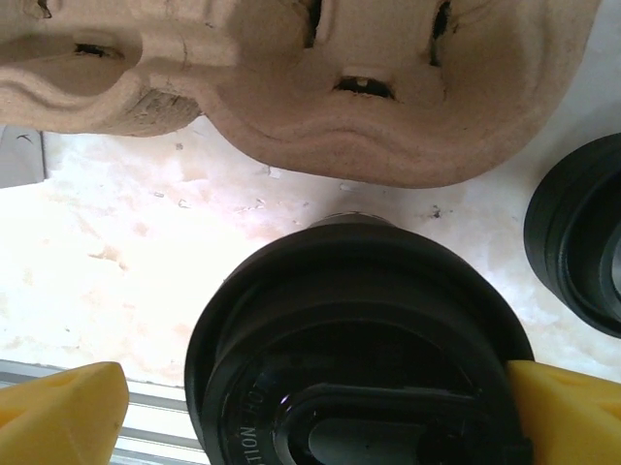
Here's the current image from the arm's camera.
### Which of the pulp carrier at (292, 108) or the loose lid at (582, 243) would a right-to-left scan of the image pass over first?
the loose lid

### To close the horizontal gap between the loose lid at (582, 243) and the gripper by moving only the loose lid at (582, 243), should it be shifted left or right?
left

### Compared with the loose lid at (582, 243), does the takeout coffee at (359, 330) need the focus ring turned more toward minimum focus?
yes

### If the takeout coffee at (359, 330) gets picked up only if it is not closer to the camera than the loose lid at (582, 243), does the takeout coffee at (359, 330) get picked up?
no

